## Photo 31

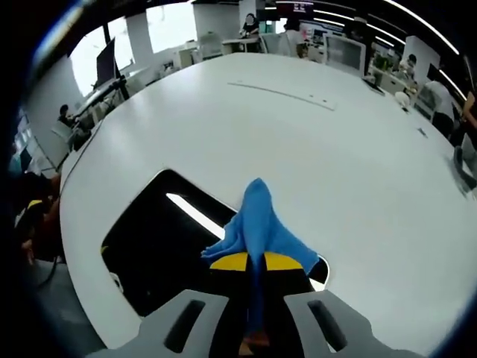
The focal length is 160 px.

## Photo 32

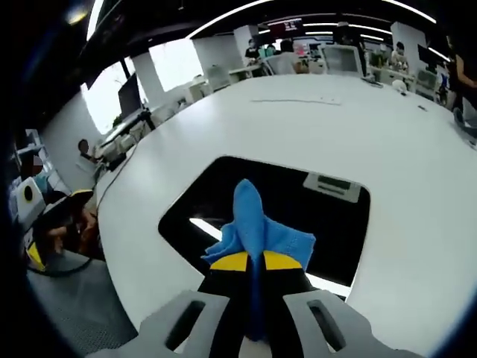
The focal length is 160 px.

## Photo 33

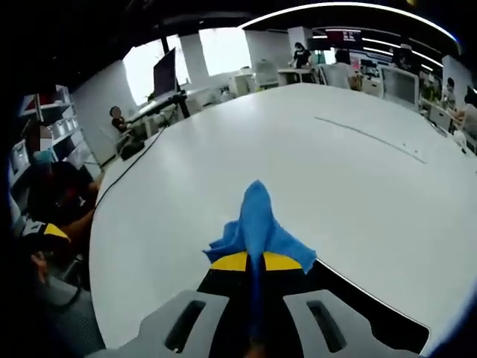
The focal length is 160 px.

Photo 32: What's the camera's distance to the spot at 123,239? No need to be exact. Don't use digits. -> Nineteen centimetres
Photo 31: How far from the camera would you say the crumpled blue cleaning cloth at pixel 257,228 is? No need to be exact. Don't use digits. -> Eleven centimetres
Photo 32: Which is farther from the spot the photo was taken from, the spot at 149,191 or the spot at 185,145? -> The spot at 185,145
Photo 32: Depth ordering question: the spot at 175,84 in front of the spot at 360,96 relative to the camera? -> No
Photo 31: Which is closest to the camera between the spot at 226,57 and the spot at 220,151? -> The spot at 220,151
